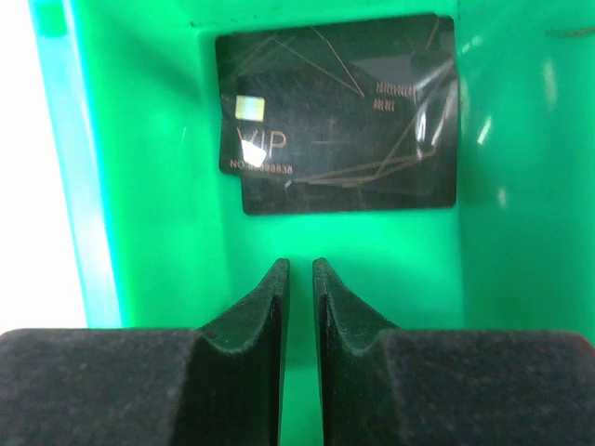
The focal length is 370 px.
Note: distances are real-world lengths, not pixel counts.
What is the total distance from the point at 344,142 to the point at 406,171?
28 mm

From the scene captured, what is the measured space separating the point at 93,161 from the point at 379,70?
0.109 m

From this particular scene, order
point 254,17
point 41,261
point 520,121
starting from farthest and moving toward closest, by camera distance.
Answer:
1. point 41,261
2. point 254,17
3. point 520,121

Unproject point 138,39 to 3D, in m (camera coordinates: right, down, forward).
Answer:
(-0.048, -0.054, 0.104)

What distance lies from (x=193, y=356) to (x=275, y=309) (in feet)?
0.206

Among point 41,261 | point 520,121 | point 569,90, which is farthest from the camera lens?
point 41,261

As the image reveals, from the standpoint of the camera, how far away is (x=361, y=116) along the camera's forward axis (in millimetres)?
146

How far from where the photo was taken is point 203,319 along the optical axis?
5.40 inches

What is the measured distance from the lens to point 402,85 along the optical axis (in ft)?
0.471

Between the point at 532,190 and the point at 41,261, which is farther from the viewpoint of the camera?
the point at 41,261

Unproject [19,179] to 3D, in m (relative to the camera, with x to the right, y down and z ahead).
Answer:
(-0.128, -0.022, 0.163)

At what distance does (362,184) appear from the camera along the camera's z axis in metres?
0.148

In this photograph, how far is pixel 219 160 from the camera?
0.151 metres

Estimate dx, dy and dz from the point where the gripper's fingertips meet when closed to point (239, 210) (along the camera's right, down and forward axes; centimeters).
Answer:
(-2.6, -2.3, 0.4)

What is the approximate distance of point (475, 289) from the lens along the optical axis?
14.5cm

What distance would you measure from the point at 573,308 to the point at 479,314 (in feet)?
0.163

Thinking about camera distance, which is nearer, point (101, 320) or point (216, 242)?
point (101, 320)

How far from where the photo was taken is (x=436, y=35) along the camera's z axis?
0.453 feet

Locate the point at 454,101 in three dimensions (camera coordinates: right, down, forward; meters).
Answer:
(0.059, -0.049, 0.142)

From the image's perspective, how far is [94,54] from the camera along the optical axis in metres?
0.089

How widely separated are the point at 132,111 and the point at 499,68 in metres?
0.116

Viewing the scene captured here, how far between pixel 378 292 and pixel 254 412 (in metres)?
0.098

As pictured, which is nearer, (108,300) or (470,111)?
(108,300)

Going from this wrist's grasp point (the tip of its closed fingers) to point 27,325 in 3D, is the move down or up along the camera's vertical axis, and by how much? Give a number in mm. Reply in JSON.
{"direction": "down", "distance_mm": 30}

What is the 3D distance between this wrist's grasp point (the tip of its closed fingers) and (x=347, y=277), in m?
0.021

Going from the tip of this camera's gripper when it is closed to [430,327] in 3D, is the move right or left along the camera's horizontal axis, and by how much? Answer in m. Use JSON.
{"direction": "right", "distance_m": 0.055}

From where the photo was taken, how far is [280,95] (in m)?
0.147
